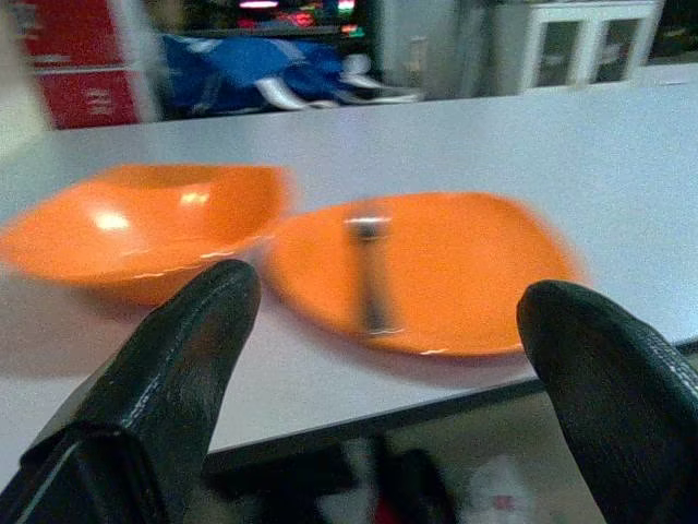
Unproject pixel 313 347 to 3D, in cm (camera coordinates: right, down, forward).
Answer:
(-2.3, 4.9, 25.2)

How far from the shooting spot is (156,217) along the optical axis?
35.6 cm

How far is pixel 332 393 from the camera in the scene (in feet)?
0.739

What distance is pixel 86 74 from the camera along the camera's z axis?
0.785m

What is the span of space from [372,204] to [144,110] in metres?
0.622

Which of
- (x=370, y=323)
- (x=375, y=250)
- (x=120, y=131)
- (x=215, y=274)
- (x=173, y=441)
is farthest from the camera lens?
(x=120, y=131)

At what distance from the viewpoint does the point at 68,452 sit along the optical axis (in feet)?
0.173

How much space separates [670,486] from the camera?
5.9cm

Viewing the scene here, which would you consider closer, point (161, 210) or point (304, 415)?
point (304, 415)

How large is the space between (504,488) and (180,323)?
0.977m

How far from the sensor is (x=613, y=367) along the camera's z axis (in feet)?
0.231

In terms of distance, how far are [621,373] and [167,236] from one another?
345mm

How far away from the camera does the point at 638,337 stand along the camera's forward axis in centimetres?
7.1

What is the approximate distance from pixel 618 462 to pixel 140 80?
926mm

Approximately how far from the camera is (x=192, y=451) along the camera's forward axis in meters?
0.071

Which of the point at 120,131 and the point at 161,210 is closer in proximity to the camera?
the point at 161,210

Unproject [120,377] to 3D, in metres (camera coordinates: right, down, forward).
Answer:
(-0.032, 0.016, 0.061)

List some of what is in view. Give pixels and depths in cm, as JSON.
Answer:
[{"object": "fork", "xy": [371, 273], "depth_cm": 31.3}]
